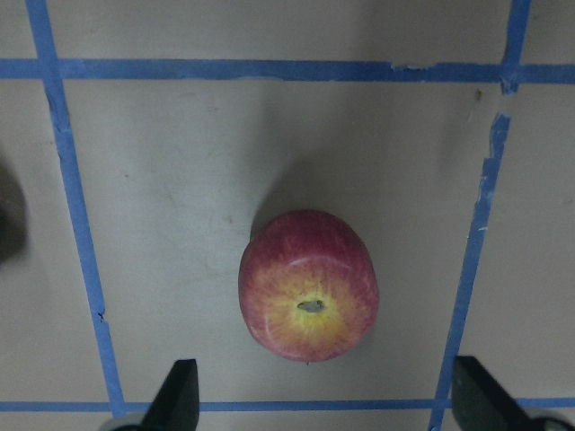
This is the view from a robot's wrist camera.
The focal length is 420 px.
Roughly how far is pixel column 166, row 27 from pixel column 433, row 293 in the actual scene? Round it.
approximately 9 inches

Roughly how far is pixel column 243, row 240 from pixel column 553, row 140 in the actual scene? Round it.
approximately 7 inches

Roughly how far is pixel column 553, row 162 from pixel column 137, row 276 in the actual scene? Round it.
approximately 10 inches

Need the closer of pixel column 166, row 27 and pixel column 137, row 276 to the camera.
pixel column 166, row 27

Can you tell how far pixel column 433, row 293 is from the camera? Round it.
approximately 11 inches

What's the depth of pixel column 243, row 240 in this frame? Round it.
approximately 10 inches

